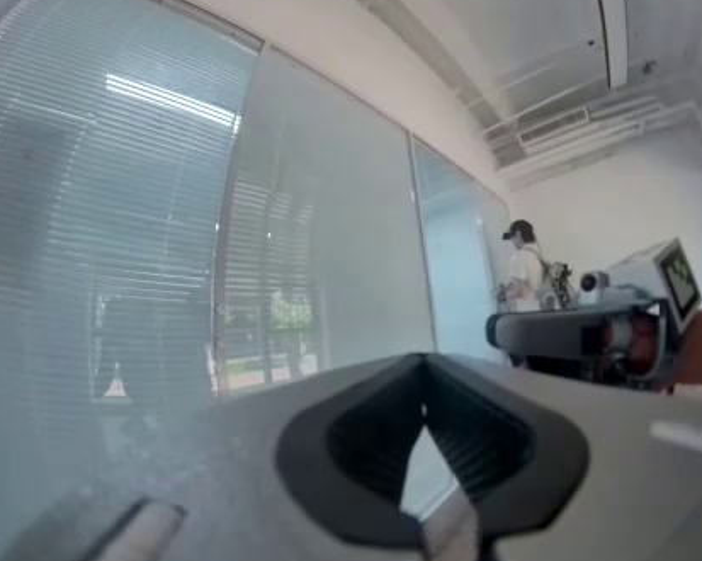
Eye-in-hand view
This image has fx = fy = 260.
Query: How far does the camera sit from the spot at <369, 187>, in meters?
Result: approximately 1.159 m
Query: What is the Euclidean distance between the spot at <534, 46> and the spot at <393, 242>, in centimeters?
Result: approximately 242.8 cm
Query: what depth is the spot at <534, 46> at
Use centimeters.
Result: approximately 135.1 cm
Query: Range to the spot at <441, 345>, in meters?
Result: approximately 1.286 m
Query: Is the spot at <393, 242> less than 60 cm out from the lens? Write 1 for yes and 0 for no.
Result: 0
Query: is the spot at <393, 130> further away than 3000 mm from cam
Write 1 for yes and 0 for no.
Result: 0
